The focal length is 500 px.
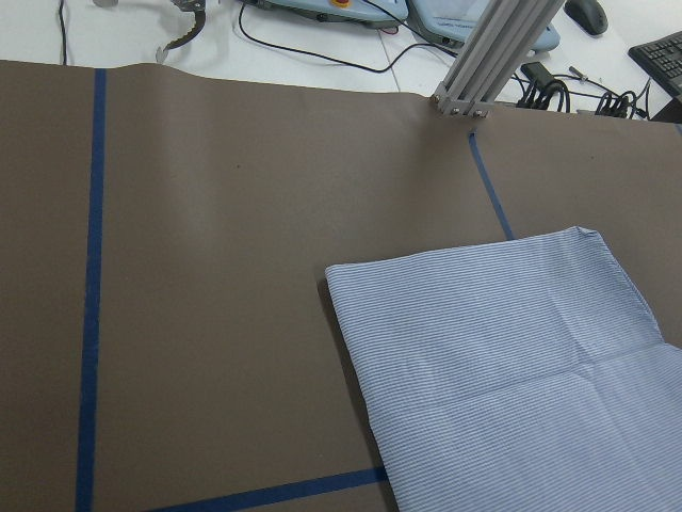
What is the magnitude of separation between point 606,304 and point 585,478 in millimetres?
184

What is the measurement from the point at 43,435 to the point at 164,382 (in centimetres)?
7.8

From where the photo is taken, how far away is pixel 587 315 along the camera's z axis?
1.618 ft

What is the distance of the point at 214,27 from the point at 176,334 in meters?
0.528

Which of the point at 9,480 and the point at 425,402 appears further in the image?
the point at 425,402

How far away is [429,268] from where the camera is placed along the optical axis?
18.41 inches

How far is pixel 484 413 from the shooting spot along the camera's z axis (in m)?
0.403

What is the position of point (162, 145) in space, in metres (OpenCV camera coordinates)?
(-0.163, -0.103, 0.451)

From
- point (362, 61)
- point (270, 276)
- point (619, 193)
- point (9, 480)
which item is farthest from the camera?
point (362, 61)

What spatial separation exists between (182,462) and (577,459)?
31.3 centimetres

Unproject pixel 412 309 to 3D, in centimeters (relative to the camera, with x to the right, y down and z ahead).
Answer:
(6.3, 4.5, 43.5)

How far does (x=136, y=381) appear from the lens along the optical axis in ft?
1.124

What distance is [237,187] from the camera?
453 mm

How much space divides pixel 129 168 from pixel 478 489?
38.5 cm

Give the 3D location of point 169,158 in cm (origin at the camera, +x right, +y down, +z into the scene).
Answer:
(-15.5, -9.1, 44.7)

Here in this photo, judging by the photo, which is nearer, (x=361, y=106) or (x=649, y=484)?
(x=649, y=484)

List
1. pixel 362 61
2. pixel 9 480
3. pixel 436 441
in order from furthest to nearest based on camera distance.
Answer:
pixel 362 61, pixel 436 441, pixel 9 480

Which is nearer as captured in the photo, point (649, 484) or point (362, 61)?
point (649, 484)

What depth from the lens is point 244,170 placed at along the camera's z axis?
46.5 cm

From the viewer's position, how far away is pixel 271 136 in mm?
498

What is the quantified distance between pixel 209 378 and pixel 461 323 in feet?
0.727

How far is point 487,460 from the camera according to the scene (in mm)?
384

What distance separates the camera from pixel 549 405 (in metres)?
0.424
